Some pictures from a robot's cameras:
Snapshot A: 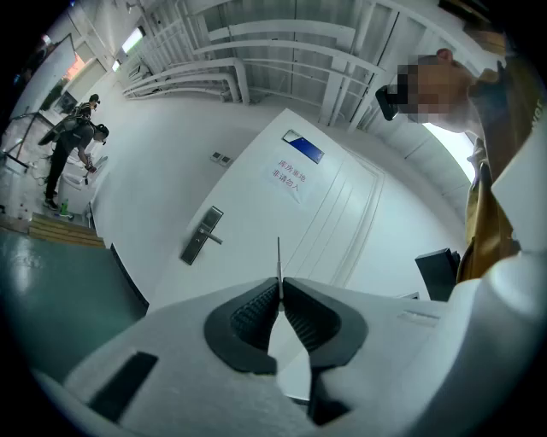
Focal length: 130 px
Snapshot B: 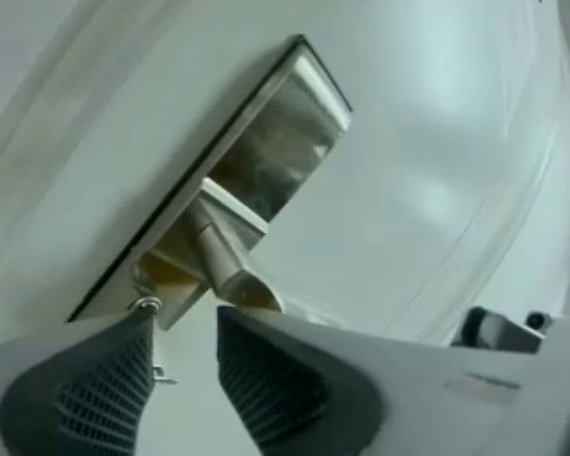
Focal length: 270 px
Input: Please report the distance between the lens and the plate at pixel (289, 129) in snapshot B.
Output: about 15.5 centimeters
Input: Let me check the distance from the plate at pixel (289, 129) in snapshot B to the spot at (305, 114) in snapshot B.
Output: about 1.4 centimeters
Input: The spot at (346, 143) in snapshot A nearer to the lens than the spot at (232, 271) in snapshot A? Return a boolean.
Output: false
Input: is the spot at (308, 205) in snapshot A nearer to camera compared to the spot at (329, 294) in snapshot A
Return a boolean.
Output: false
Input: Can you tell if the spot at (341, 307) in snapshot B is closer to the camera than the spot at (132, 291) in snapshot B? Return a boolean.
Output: false
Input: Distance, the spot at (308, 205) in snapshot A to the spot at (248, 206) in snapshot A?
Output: about 35.1 centimeters
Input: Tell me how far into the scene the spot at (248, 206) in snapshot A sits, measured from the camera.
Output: about 69.1 centimeters
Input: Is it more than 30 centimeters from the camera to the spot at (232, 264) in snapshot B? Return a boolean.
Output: false
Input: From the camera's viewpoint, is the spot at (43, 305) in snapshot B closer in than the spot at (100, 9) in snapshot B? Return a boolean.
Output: false
